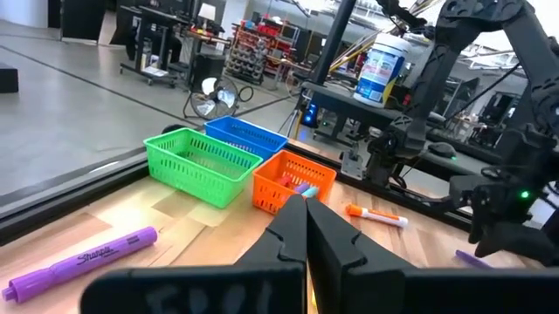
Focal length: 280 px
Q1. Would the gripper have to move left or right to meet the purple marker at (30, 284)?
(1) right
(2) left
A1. 2

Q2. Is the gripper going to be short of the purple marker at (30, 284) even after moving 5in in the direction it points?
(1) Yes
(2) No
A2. 2

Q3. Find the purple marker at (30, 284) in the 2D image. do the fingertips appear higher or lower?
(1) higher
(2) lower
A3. 1

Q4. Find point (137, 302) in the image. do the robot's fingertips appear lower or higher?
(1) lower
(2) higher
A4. 2

